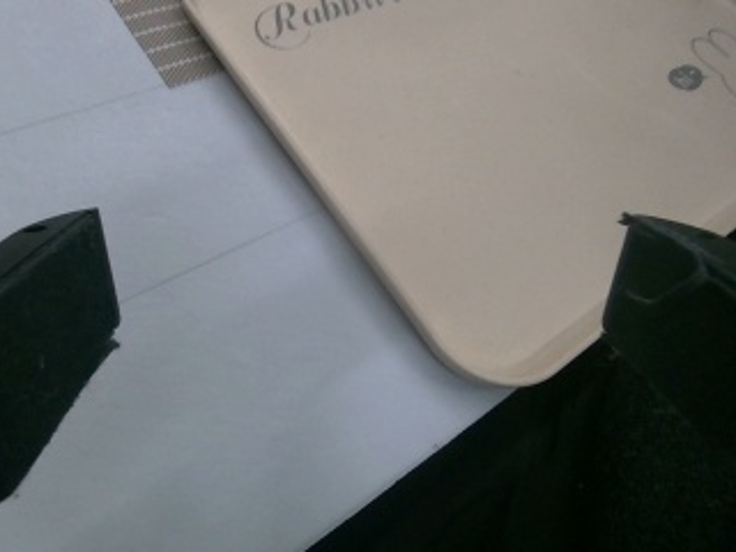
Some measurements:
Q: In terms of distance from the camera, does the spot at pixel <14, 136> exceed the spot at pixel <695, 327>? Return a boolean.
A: True
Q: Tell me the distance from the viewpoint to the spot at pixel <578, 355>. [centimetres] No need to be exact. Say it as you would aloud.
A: Twenty-two centimetres
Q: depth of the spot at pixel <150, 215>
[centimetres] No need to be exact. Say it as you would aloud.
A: Twenty centimetres
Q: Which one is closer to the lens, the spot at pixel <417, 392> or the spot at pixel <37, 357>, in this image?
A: The spot at pixel <37, 357>
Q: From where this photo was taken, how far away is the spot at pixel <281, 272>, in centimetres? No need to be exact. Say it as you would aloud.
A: Twenty centimetres
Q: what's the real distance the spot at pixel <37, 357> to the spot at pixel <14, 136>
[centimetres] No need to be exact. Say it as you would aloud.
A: Eighteen centimetres
